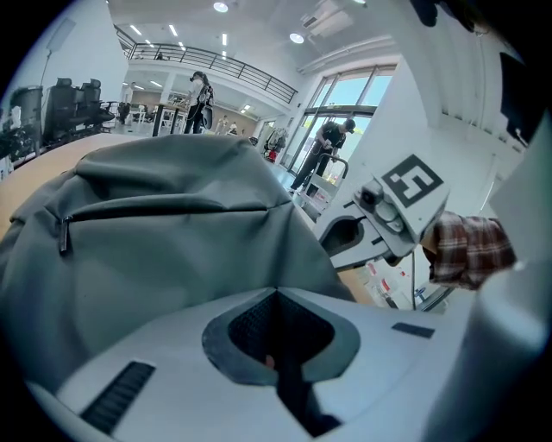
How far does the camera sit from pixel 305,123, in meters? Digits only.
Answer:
4.474
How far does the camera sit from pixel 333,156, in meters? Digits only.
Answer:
1.479
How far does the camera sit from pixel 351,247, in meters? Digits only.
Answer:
0.140
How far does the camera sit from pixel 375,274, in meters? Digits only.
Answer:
1.595
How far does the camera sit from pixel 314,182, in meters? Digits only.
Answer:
1.819
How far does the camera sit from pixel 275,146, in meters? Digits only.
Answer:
5.118
